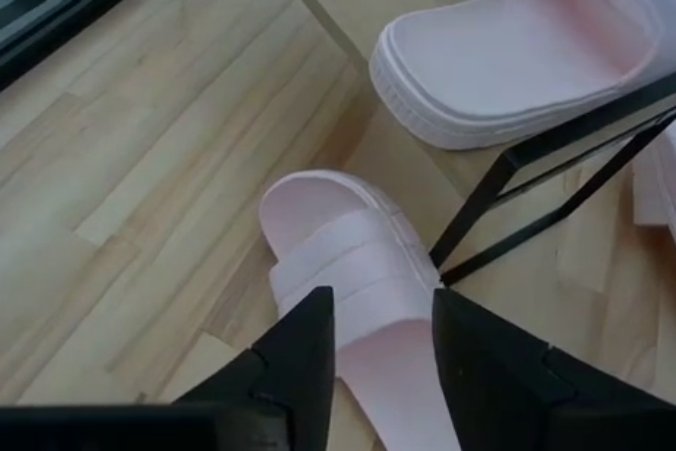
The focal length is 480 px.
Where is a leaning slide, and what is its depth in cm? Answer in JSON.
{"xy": [346, 251], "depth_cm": 27.2}
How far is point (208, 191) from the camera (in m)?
0.385
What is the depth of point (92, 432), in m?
0.035
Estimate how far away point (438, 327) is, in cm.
10.1
